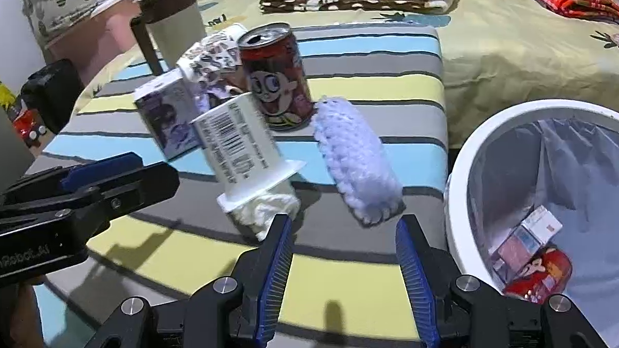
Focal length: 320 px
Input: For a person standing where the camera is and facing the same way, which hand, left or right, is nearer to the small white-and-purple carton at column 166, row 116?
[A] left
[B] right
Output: A
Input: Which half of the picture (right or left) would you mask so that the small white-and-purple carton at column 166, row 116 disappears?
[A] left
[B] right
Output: A
